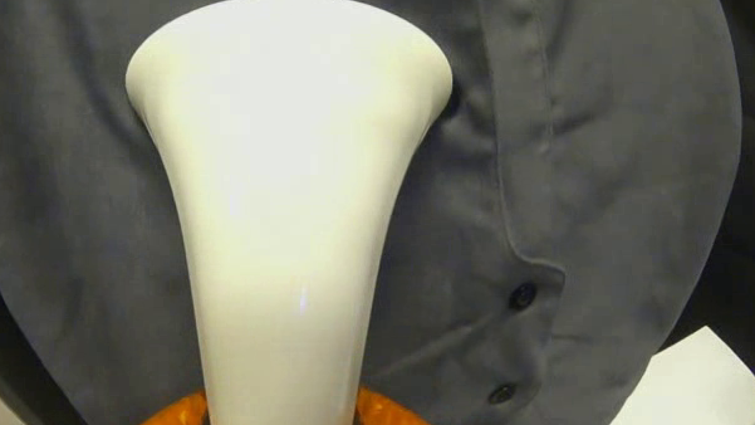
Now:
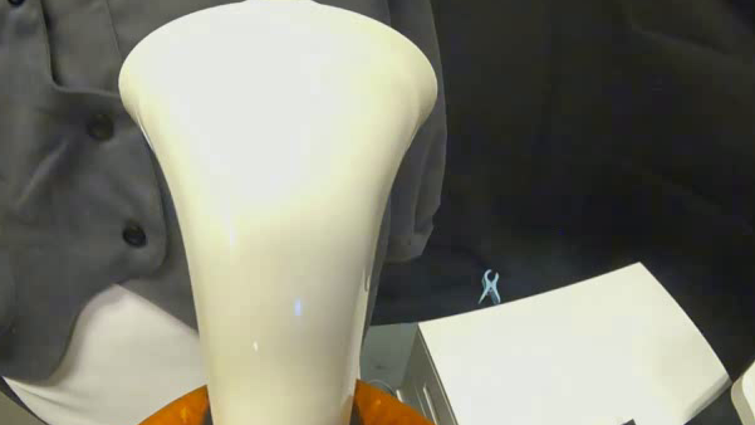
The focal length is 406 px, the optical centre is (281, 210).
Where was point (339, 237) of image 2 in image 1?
moved
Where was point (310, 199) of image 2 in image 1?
moved
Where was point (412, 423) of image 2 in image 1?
on the gripper
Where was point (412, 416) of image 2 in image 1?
on the gripper
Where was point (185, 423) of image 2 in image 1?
on the gripper
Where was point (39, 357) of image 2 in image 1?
out of view
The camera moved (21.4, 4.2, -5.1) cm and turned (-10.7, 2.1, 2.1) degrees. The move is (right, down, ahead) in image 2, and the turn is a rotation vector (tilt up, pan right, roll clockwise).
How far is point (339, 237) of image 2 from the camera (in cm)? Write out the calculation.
Match in image 1: it moved, so can't triangulate
Depth by eye ≈ 10.8 cm
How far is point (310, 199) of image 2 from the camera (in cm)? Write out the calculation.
Match in image 1: it moved, so can't triangulate
Depth by eye ≈ 10.5 cm
